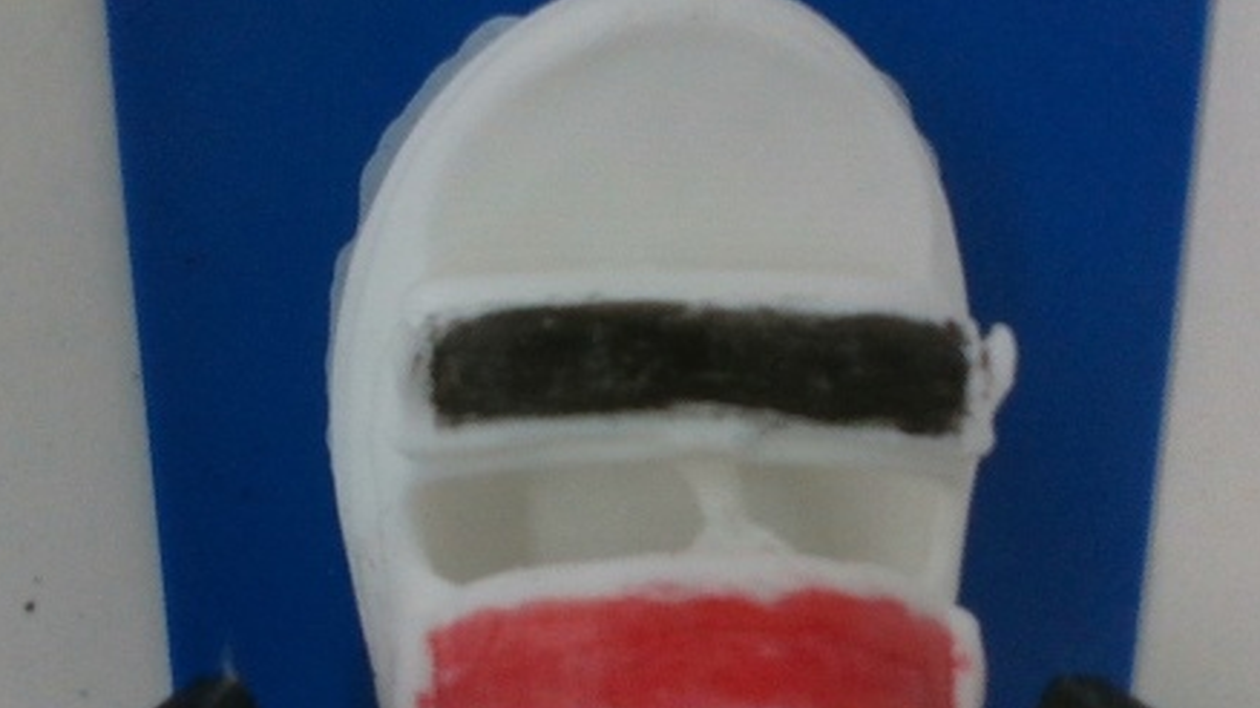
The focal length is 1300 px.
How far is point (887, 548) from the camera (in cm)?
11.0
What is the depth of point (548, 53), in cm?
10.8
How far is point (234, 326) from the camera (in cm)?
12.8
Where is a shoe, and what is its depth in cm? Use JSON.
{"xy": [665, 528], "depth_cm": 10.6}
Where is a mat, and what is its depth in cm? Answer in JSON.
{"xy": [237, 248], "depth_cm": 12.5}
